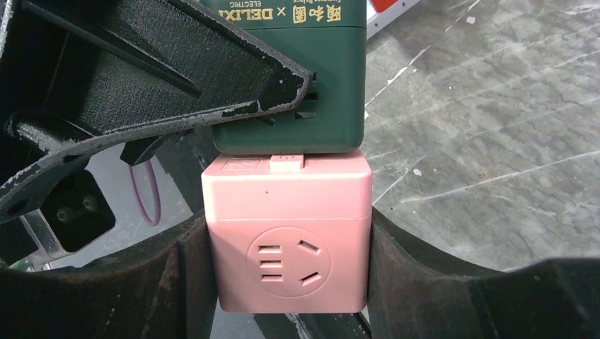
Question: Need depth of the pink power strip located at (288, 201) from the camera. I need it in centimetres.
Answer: About 10.3 centimetres.

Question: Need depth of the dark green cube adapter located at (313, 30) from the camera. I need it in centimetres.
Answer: About 9.7 centimetres.

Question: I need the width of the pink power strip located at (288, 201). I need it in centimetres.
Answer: About 5.6 centimetres.

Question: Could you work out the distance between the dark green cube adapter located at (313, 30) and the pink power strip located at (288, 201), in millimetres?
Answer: About 56 millimetres.

